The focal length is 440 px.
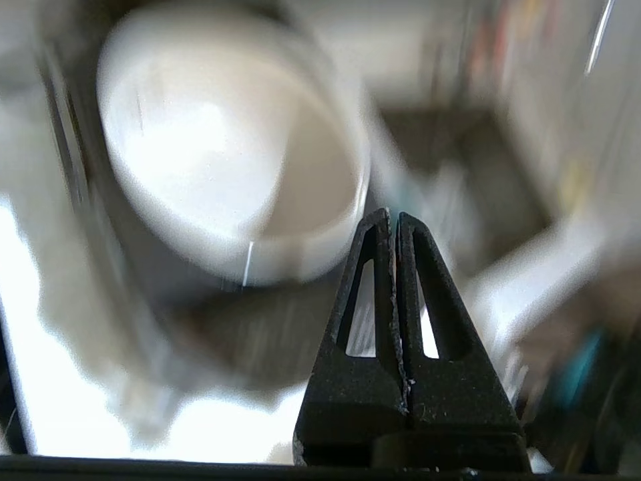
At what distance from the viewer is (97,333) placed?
1.400 feet

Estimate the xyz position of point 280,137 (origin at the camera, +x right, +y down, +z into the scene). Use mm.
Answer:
(-44, -116, 498)

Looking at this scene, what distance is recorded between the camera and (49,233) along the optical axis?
441 mm

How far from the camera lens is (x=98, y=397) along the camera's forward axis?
15.97 inches

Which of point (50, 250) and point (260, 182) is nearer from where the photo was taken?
point (50, 250)

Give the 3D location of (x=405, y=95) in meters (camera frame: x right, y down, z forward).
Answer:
(0.175, -0.297, 0.883)

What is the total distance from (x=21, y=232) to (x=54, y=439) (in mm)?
194

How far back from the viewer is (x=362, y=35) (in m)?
0.736

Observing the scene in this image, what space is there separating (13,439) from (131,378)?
97mm

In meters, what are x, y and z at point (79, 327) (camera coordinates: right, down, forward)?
(-0.228, 0.082, 0.422)

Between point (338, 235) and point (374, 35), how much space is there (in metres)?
0.474

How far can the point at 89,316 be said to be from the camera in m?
0.429

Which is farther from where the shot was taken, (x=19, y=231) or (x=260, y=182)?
(x=260, y=182)

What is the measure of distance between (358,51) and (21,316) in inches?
25.03

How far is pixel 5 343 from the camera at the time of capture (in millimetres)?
391

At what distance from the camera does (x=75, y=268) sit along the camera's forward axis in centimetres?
44.0

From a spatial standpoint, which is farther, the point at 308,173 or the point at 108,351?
the point at 308,173

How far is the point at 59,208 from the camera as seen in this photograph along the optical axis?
454 millimetres

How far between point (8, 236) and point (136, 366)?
17.2 centimetres

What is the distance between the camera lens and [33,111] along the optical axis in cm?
47.1
